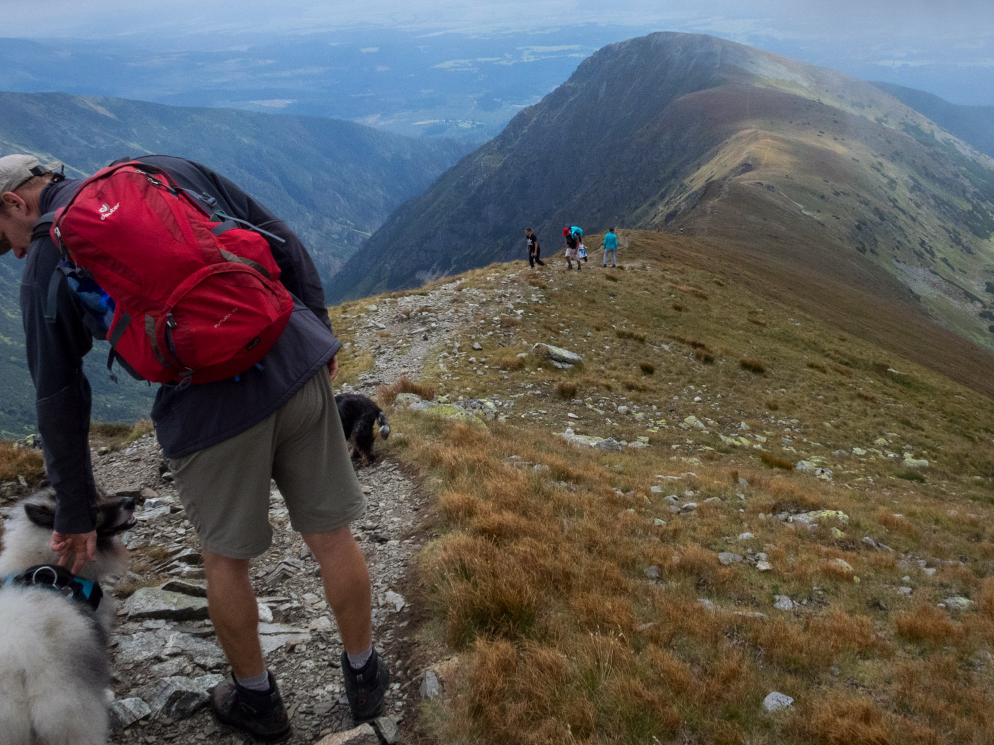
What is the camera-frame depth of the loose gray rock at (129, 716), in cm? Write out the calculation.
Opposite edges: (110, 726), (148, 704)
Real span across the line of sight: about 30.9 cm
Span in pixels = sqrt((148 - 110)^2 + (726 - 704)^2) = 44 px
Focal length: about 590 px
Distance from the camera = focal length * real span / span in pixels = 590 * 30.9 / 44 = 414.3 cm
